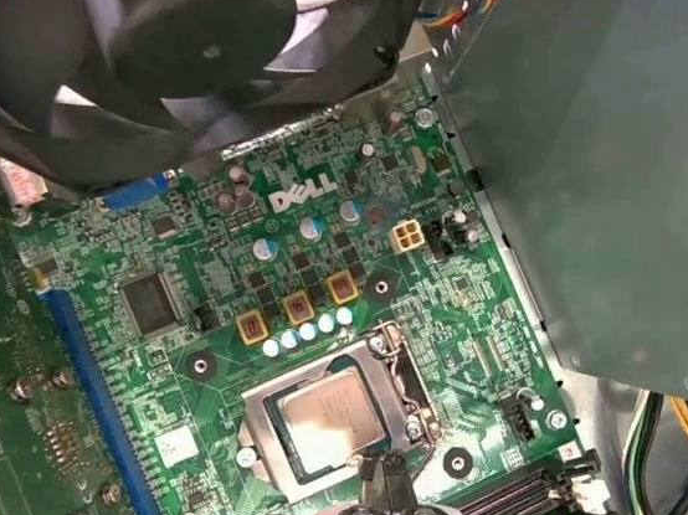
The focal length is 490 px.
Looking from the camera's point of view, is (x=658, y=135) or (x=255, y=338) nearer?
(x=658, y=135)

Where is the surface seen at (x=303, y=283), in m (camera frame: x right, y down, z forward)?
(-0.016, 0.010, 0.194)

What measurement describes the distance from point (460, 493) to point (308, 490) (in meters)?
0.060

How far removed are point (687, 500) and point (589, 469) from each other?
0.065 m

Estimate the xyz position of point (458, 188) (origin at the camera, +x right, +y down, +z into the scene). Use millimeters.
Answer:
(47, -28, 200)

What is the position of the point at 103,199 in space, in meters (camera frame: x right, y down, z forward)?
(-0.089, -0.022, 0.184)

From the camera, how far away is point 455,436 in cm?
19.2

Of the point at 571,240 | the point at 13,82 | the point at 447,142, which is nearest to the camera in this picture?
the point at 13,82

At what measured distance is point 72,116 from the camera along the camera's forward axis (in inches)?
4.75

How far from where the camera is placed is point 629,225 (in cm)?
13.2

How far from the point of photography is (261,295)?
19.1cm

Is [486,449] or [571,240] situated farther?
[486,449]

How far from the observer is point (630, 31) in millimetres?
108

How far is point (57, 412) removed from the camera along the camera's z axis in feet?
0.497

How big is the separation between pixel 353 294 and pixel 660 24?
0.405ft

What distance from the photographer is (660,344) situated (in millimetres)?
139

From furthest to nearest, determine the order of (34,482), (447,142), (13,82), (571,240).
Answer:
(447,142), (571,240), (34,482), (13,82)

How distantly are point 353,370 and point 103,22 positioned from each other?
139 mm

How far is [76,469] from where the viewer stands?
0.147 metres

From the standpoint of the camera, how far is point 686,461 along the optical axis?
207 mm

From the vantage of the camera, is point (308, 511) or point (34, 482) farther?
point (308, 511)

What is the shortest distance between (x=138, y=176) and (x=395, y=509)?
111mm

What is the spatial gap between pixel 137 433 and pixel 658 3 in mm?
203
